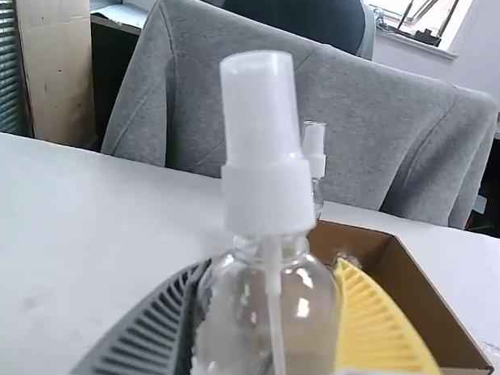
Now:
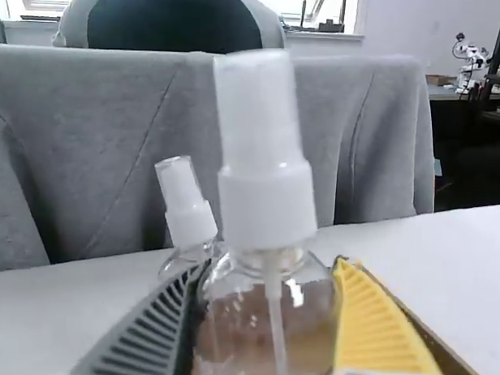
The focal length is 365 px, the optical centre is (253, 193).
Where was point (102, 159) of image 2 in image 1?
hidden
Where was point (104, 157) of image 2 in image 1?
hidden
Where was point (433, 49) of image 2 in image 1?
out of view
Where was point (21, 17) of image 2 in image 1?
out of view
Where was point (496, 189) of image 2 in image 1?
out of view
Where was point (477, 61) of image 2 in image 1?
out of view
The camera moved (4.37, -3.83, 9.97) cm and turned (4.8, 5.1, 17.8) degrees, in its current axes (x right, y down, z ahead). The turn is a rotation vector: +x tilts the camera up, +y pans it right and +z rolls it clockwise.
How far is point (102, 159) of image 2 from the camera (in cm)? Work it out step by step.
Match in image 1: hidden, so can't triangulate
Depth by eye: about 43.2 cm
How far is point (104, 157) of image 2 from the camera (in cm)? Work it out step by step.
Match in image 1: hidden, so can't triangulate
Depth by eye: about 43.1 cm
